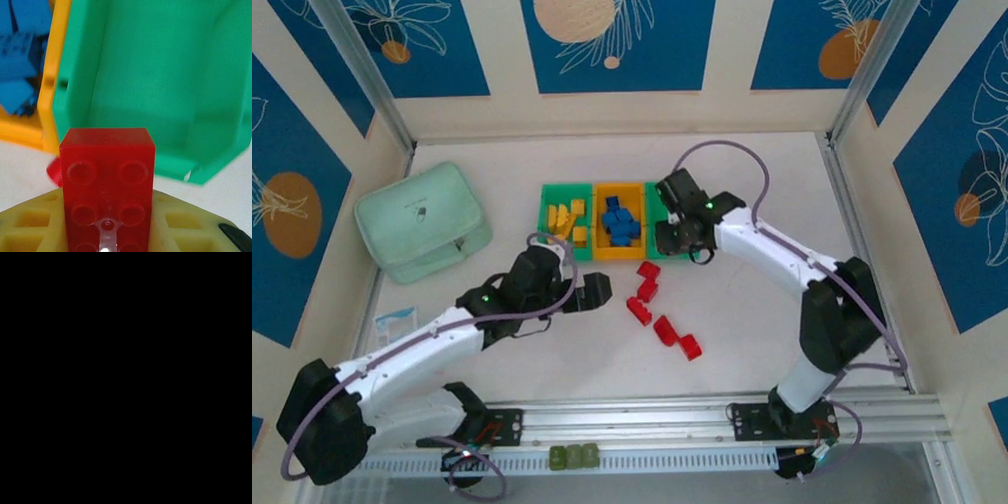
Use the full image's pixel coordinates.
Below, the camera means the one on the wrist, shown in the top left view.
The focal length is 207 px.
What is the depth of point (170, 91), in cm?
19.6
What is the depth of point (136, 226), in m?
0.070
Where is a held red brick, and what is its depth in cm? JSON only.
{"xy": [106, 179], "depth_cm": 6.7}
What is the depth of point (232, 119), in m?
0.127
